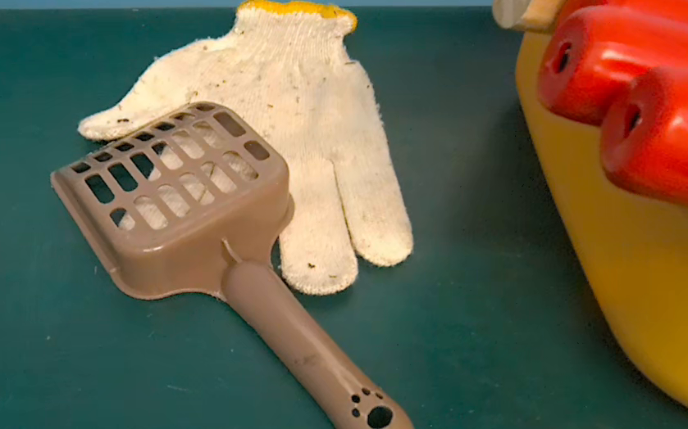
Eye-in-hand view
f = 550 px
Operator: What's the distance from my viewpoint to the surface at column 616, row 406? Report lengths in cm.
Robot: approximately 20.4 cm
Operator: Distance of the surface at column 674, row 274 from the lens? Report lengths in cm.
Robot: approximately 17.8 cm
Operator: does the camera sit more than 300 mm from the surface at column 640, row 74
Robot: no
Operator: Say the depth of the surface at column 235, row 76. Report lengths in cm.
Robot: approximately 29.8 cm
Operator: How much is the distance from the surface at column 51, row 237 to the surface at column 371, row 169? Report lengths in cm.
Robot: approximately 14.4 cm
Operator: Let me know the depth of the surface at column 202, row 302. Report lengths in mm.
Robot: approximately 205 mm
